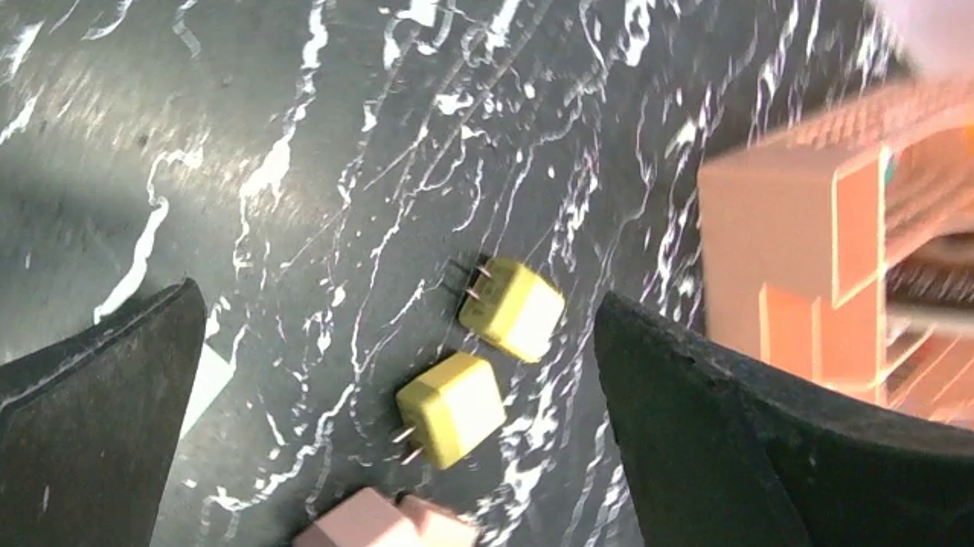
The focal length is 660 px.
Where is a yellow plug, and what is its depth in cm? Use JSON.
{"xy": [512, 307], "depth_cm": 33.5}
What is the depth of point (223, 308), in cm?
27.9
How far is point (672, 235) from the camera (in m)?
0.450
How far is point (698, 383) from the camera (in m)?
0.096
